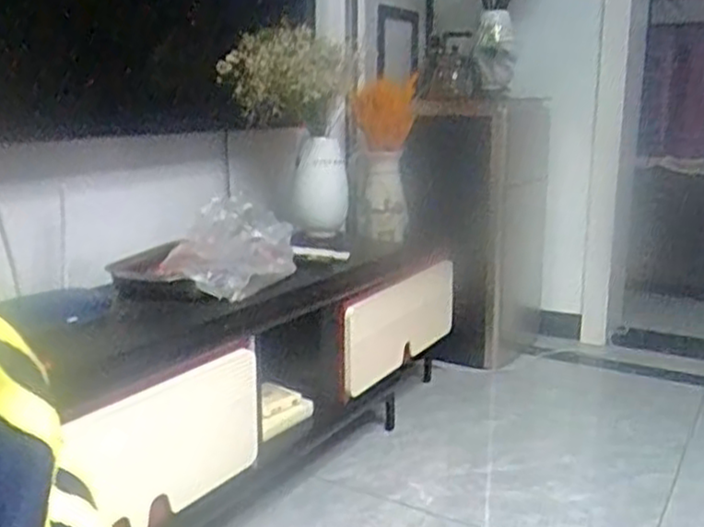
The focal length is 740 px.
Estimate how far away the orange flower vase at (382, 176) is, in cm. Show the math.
Edges: (383, 78), (373, 254)
Real size ≈ 44.4 cm
Apparent size = √((383 − 373)² + (254 − 78)²) = 176 px
Depth = focal length × real size / apparent size = 740 × 44.4 / 176 = 186.7 cm
